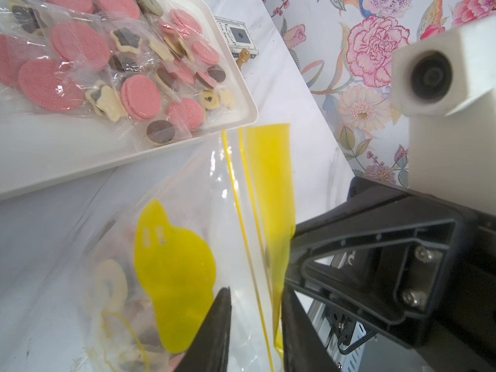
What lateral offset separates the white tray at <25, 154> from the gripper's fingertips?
Compared with the fingertips, the white tray at <25, 154> sits off to the side by 0.194 m left.
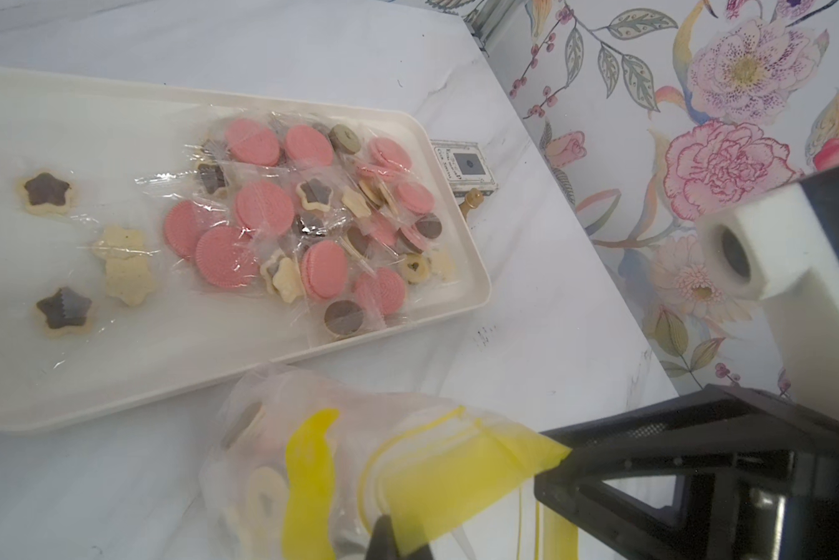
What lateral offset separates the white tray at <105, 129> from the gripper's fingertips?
Compared with the fingertips, the white tray at <105, 129> sits off to the side by 0.216 m left.
